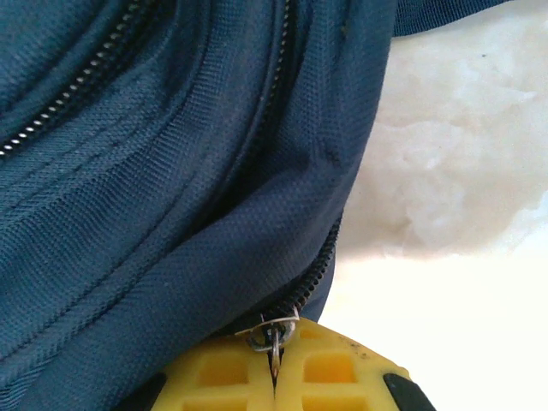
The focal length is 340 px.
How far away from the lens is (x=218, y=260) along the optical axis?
72 mm

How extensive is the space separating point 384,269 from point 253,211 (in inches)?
3.93

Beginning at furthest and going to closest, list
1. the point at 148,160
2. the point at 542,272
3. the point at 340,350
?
the point at 542,272 > the point at 148,160 > the point at 340,350

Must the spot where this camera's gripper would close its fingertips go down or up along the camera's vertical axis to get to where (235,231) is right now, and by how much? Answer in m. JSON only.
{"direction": "up", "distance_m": 0.030}

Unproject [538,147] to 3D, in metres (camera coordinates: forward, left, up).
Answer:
(0.147, -0.117, 0.027)

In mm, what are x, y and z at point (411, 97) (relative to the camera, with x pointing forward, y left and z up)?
(155, -63, 52)

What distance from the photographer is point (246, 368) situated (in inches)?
2.67

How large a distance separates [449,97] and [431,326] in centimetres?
10.4

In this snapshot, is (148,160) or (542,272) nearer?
(148,160)

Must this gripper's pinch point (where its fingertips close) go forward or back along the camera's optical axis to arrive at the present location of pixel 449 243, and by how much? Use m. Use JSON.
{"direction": "forward", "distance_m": 0.058}

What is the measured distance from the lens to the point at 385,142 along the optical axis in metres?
0.155

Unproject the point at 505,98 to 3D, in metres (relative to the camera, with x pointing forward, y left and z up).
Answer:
(0.150, -0.104, 0.050)

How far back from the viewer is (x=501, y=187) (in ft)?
0.488

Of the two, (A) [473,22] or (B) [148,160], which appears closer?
(B) [148,160]

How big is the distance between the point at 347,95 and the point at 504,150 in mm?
108

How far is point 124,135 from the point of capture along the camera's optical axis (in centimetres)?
10.0

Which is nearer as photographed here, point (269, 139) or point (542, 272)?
point (269, 139)

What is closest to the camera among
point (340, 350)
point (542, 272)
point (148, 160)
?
point (340, 350)

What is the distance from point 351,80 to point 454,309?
11.9 centimetres

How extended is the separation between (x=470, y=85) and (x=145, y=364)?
168 mm

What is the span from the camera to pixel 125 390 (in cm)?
6.2

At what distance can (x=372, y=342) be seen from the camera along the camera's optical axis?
0.152 m

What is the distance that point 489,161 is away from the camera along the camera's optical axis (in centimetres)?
15.0

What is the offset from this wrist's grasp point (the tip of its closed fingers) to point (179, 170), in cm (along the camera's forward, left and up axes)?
(0.4, 2.8, 4.6)

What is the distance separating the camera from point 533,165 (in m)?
0.147

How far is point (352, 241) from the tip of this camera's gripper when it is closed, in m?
0.075
